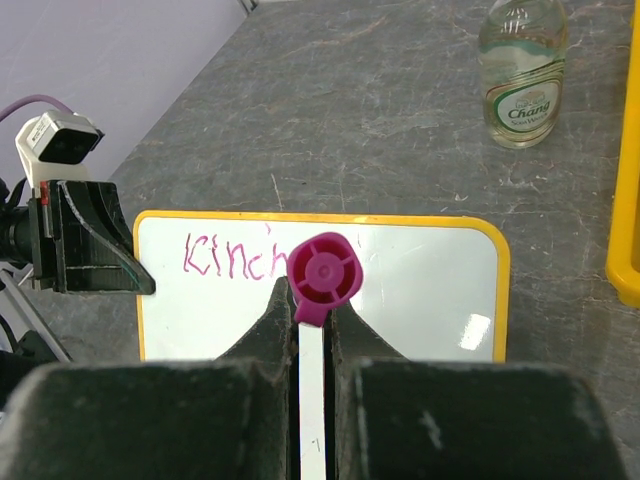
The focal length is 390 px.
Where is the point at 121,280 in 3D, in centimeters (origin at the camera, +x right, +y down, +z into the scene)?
(-17.2, 3.5, 34.0)

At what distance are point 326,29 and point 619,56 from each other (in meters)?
0.42

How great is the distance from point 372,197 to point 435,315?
0.23m

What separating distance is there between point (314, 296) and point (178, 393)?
0.197ft

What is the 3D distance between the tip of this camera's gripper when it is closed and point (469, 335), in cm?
10.5

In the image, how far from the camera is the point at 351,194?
440mm

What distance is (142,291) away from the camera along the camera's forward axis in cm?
33.6

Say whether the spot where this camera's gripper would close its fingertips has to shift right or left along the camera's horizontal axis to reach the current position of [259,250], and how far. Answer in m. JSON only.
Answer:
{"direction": "left", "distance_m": 0.039}

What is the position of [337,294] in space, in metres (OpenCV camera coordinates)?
(0.005, 0.013, 0.093)

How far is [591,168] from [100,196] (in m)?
0.45

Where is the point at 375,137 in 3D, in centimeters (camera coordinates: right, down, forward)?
(6.9, -12.4, 47.0)

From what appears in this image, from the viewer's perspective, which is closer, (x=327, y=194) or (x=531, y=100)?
(x=531, y=100)

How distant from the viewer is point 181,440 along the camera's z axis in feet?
0.11

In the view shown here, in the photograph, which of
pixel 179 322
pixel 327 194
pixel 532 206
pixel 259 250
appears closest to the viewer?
pixel 259 250

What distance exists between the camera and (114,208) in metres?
0.37

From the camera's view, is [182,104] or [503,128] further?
[182,104]

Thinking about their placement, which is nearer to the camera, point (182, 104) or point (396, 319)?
point (396, 319)

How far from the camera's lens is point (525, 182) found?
0.36 meters

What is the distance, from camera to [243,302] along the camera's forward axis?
0.29 m

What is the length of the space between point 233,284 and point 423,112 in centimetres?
31.1

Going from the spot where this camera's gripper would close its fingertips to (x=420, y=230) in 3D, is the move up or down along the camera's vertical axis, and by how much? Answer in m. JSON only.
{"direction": "up", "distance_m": 0.024}

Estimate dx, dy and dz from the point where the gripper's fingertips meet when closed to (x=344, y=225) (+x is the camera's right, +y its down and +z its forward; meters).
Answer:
(0.018, -0.028, 0.091)

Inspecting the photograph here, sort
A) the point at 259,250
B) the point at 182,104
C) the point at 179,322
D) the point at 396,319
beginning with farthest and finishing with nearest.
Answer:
the point at 182,104, the point at 179,322, the point at 259,250, the point at 396,319

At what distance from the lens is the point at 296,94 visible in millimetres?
585

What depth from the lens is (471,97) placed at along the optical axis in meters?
0.44

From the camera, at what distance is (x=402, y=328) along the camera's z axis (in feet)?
0.74

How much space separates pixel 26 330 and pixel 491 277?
0.63 m
